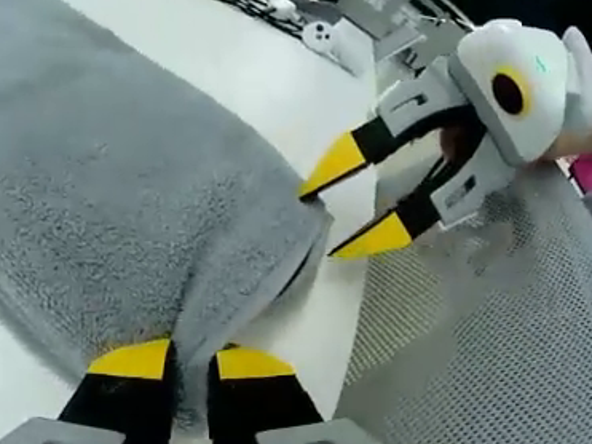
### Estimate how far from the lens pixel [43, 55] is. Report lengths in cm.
Approximately 14.7 centimetres

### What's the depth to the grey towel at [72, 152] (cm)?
Approximately 12.7 centimetres

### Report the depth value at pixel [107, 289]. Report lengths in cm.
Approximately 10.9 centimetres

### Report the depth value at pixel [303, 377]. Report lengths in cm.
Approximately 15.6 centimetres

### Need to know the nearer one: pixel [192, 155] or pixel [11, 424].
Pixel [11, 424]

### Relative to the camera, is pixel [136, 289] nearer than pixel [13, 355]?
No

